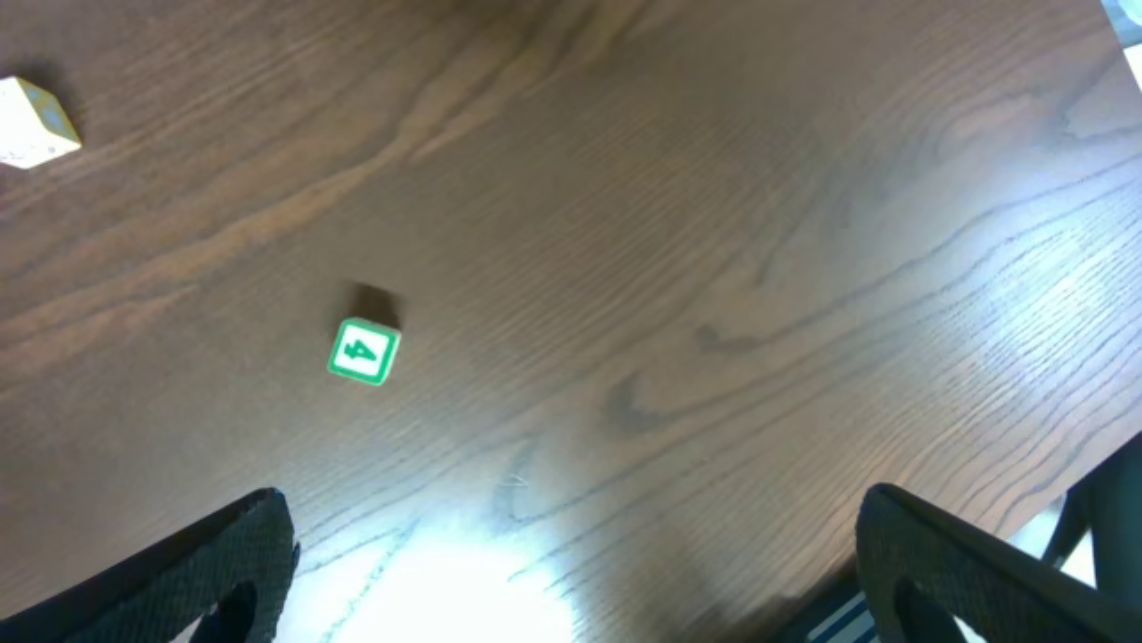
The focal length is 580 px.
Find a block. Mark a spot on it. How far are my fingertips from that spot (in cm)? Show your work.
Where the fingertips would meet: at (564, 531), depth ~ 9.5 cm
Block: at (38, 133), depth ~ 27.8 cm
Ahead = object depth - fingertip depth = 27.8 - 9.5 = 18.3 cm
Right of the fingertips ~ -25.6 cm
Down from the fingertips ~ -12.5 cm
Straight-line distance = sqrt(ahead**2 + right**2 + down**2) = sqrt(18.3**2 + (-25.6)**2 + (-12.5)**2) = 33.9 cm
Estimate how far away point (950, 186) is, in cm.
41.1
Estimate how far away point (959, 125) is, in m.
0.411
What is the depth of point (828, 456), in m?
0.398
